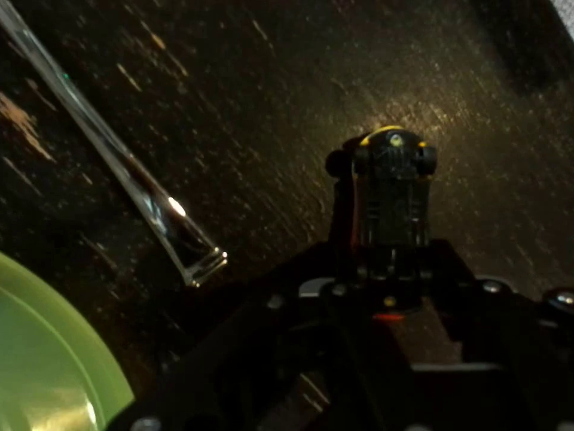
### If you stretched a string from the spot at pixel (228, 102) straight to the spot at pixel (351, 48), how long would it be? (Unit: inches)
2.1 inches

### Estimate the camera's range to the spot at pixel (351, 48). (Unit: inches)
6.6 inches

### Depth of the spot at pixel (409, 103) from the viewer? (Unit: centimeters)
17.6 centimeters

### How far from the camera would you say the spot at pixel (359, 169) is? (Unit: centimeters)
15.2 centimeters

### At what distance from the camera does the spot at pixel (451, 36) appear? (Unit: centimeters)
17.9 centimeters

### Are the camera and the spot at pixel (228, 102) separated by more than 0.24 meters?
Nope

